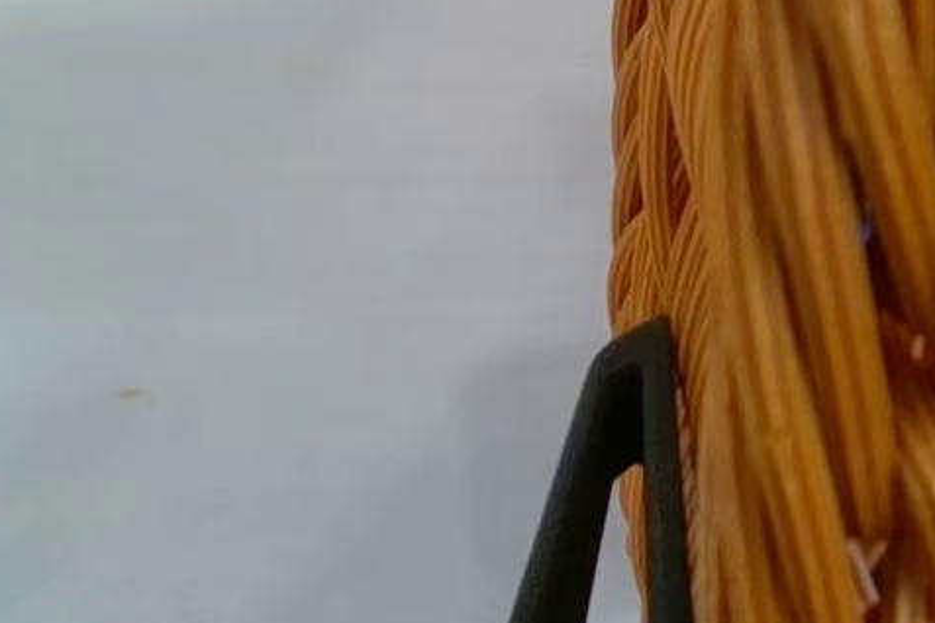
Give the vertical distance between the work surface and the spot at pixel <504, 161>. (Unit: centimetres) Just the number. 0.0
